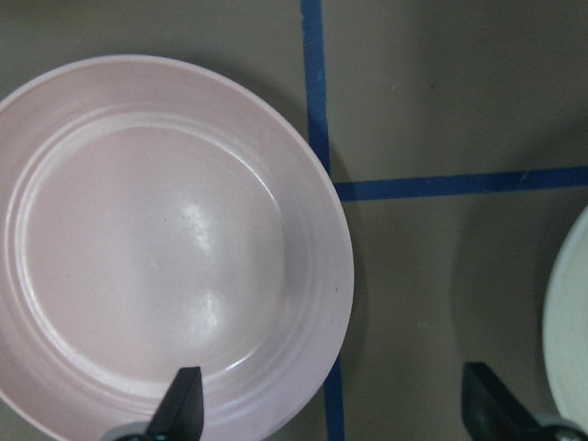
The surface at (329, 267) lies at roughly 21.3 centimetres from the camera.
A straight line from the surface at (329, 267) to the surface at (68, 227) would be 13.8 centimetres long.
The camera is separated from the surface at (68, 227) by 22.4 centimetres.
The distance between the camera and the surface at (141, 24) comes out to 20.9 centimetres.
